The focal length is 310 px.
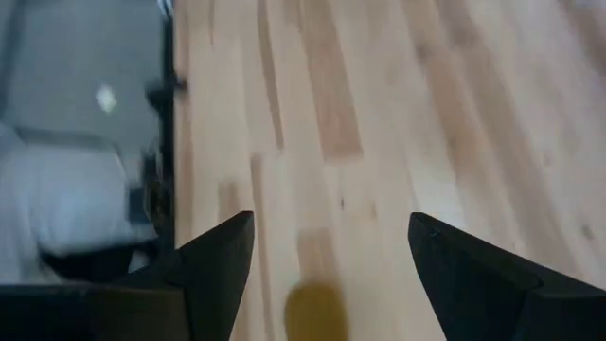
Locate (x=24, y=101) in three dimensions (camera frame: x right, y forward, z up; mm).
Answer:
(-425, 464, 107)

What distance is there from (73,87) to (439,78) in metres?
0.518

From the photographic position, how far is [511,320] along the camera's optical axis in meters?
0.061

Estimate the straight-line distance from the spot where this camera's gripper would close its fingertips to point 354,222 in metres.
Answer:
0.228

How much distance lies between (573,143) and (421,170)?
0.507 ft

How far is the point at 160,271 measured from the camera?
63 mm

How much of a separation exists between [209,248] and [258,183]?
290 millimetres

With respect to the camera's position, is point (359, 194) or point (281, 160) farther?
point (281, 160)

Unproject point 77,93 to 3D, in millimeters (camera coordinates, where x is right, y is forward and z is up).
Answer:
(-338, 455, 117)

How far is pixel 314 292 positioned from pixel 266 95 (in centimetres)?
24.4

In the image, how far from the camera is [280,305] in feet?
1.040

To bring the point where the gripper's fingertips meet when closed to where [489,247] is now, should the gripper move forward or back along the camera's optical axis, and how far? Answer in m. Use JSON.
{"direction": "back", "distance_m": 0.032}

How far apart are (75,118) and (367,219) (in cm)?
43.3

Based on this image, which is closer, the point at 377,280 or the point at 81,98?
the point at 377,280

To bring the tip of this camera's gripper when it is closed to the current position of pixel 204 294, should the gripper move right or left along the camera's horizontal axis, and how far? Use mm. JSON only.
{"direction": "left", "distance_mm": 32}

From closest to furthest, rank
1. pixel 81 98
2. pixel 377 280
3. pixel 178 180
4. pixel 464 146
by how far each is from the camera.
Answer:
pixel 377 280 → pixel 464 146 → pixel 178 180 → pixel 81 98

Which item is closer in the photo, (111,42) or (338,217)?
(338,217)

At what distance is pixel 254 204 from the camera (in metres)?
0.355

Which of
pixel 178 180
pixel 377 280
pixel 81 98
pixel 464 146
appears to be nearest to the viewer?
pixel 377 280

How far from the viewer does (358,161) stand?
34.9cm

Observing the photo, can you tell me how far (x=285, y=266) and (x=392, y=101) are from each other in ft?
0.740

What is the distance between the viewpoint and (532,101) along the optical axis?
336 millimetres

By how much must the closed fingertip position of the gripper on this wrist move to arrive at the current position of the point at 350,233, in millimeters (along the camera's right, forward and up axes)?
(40, 218, -47)

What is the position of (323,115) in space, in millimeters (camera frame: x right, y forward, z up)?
(24, 374, 69)

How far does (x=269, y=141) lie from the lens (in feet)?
1.235

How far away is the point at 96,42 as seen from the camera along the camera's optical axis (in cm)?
48.0

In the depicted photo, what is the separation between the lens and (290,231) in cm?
33.9
